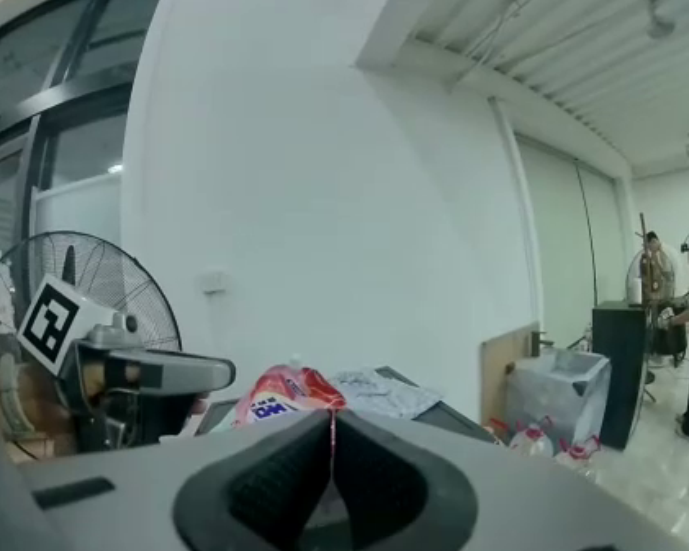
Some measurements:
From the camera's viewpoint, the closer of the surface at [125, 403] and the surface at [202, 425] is the surface at [125, 403].
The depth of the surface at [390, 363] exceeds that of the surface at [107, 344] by 39.7 inches.
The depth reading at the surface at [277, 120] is 41.3 inches.
